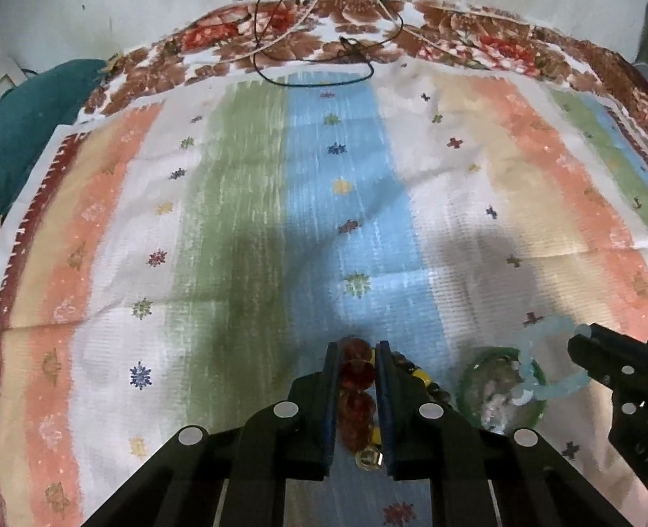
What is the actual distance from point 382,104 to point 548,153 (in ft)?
0.800

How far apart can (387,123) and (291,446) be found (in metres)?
0.369

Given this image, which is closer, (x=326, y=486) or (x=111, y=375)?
(x=326, y=486)

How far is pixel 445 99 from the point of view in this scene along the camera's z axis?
383 mm

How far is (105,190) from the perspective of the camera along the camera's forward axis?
13.05 inches

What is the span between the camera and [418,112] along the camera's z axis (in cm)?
36.3

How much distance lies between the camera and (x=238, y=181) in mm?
310

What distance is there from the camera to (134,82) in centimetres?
48.8

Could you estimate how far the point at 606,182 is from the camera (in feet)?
0.992

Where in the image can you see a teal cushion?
(5,145)

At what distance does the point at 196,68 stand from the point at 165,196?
362 mm

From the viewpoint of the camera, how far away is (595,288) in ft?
0.708

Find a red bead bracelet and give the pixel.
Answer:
(356,388)

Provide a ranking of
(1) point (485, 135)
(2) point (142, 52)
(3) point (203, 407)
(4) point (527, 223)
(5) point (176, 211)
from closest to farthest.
(3) point (203, 407) → (4) point (527, 223) → (5) point (176, 211) → (1) point (485, 135) → (2) point (142, 52)

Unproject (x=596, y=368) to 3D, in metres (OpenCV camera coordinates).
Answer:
(0.135, 0.052, 0.102)

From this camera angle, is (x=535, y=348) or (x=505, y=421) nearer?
(x=505, y=421)

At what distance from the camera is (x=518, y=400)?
17.8 centimetres

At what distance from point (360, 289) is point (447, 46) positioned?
0.579m

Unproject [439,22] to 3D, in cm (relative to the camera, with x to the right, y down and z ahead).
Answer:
(24.1, -55.3, 50.7)

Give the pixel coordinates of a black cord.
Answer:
[311,85]
